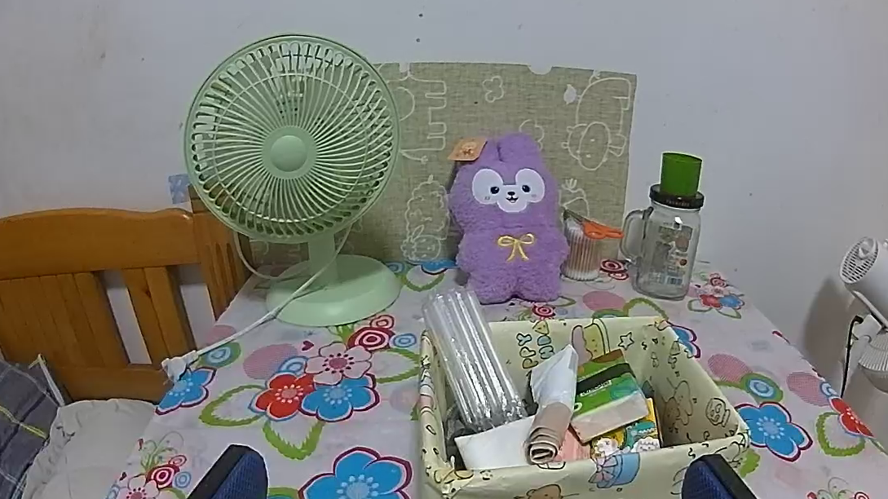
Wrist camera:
The purple plush rabbit seen at (x=508, y=230) is placed, relative to the green desk fan seen at (x=294, y=162), to the right in this shot.
The answer for where the wooden bedhead seen at (x=56, y=283) is vertically in the image relative to the green desk fan seen at (x=294, y=162) is down.
Since the wooden bedhead seen at (x=56, y=283) won't move, the purple plush rabbit seen at (x=508, y=230) must go to the left in the image to meet it.
If the robot picked up the green lid seen at (x=681, y=174), it would carry it to the purple plush rabbit seen at (x=508, y=230) by moving it to the left in the frame.
Vertical direction of the green lid seen at (x=681, y=174) from the wooden bedhead seen at (x=56, y=283) in the frame: up
The depth of the green desk fan seen at (x=294, y=162) relative to the wooden bedhead seen at (x=56, y=283), from the camera's perspective: closer.
